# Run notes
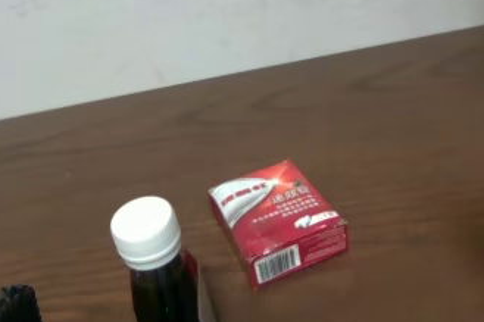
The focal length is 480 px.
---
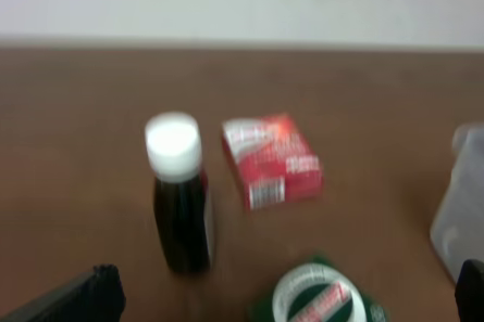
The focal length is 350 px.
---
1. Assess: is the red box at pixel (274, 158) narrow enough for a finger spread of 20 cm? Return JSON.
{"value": true}
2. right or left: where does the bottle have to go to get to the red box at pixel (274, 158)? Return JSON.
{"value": "right"}
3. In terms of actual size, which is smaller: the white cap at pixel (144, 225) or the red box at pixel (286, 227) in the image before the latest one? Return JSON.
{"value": "white cap"}
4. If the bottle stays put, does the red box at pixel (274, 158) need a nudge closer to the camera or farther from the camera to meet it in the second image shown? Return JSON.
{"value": "closer"}
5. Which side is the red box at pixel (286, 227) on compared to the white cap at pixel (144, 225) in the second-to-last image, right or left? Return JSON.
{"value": "right"}
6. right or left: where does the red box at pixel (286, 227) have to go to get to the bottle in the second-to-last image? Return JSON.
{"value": "left"}
